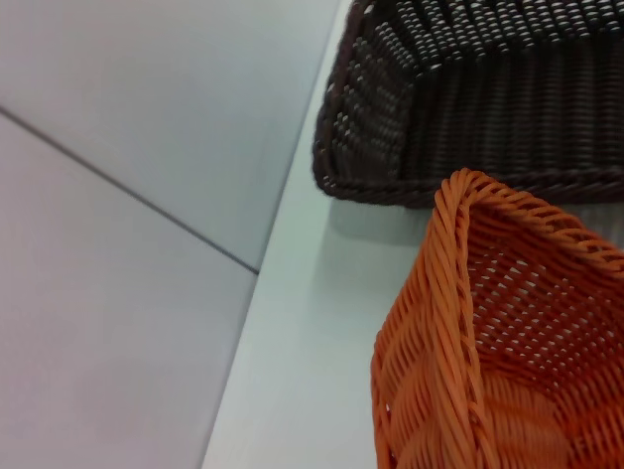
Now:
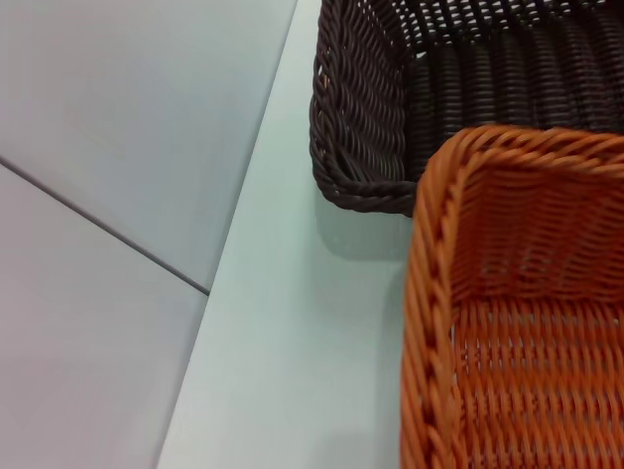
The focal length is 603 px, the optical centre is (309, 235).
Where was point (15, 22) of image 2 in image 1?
[108, 75]
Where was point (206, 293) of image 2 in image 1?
[256, 273]
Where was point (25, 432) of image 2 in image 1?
[123, 371]
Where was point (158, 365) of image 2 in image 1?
[219, 328]
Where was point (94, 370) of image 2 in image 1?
[171, 329]
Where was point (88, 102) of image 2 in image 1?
[161, 129]
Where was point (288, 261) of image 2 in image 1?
[319, 246]
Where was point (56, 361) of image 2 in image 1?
[143, 320]
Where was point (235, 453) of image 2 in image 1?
[279, 395]
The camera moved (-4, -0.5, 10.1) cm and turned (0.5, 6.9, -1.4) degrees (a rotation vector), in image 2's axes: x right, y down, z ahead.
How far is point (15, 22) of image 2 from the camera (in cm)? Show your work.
In image 1: (108, 75)
Lens distortion: small
With the camera's turn undone = (108, 75) rotated by (-0.5, -6.9, 1.4) degrees = (28, 67)
Parallax in y = 67 − 22 = 45 px
Pixels from centre = 67 − 235 = -168 px
Depth = (focal length × move down − pixels from centre × move ahead) / parallax = (603 × (-0.5) − (-168) × 10.1) / 45 = (-301.5 − (-1696.8)) / 45 = 1395.3 / 45 = 31.0 cm
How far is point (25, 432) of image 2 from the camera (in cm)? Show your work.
In image 1: (123, 371)
Lens distortion: small
With the camera's turn undone = (123, 371) rotated by (-0.5, -6.9, 1.4) degrees = (36, 377)
Parallax in y = 377 − 432 = -55 px
Pixels from centre = 377 − 235 = 142 px
Depth = (focal length × move down − pixels from centre × move ahead) / parallax = (603 × (-0.5) − 142 × 10.1) / (-55) = (-301.5 − 1434.2) / (-55) = -1735.7 / (-55) = 31.6 cm
